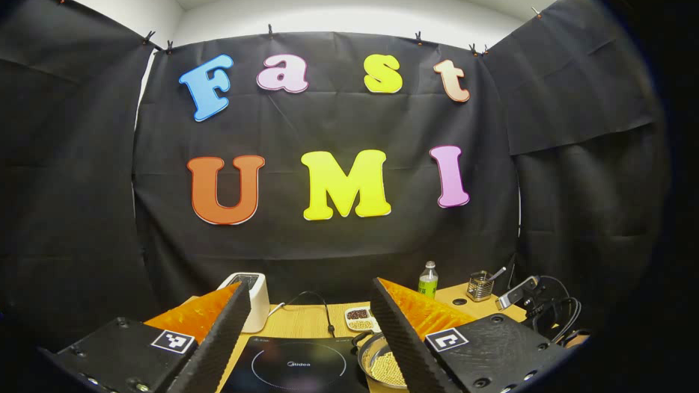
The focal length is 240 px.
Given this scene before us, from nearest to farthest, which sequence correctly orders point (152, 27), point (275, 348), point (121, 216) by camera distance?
1. point (275, 348)
2. point (121, 216)
3. point (152, 27)

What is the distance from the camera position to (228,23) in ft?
3.468

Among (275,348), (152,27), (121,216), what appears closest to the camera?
(275,348)

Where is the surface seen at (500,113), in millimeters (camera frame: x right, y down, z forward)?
(820, -468, 1012)

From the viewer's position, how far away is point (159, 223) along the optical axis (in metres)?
0.733

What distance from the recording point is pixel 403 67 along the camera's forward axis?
1.015 m

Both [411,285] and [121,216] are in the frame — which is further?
[411,285]

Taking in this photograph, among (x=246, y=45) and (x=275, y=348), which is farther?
(x=246, y=45)

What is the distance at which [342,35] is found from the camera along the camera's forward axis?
38.68 inches

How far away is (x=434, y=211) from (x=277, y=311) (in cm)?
75.3

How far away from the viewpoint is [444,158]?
3.255 ft

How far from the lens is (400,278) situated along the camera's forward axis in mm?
942

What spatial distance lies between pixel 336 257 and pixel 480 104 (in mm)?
1084

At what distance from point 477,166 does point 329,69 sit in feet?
2.816

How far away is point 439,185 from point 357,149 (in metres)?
0.396

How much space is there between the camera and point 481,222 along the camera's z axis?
0.988 metres

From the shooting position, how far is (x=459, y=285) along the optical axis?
89.1cm

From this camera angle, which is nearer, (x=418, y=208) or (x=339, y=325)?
(x=339, y=325)

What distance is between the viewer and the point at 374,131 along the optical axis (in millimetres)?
981

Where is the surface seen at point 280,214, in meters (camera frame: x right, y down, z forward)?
(-0.262, 0.082, 0.884)

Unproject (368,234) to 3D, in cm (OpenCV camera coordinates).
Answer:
(7.9, 17.2, 94.6)

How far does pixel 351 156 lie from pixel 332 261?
0.485 meters

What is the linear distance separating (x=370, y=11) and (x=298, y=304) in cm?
195.1
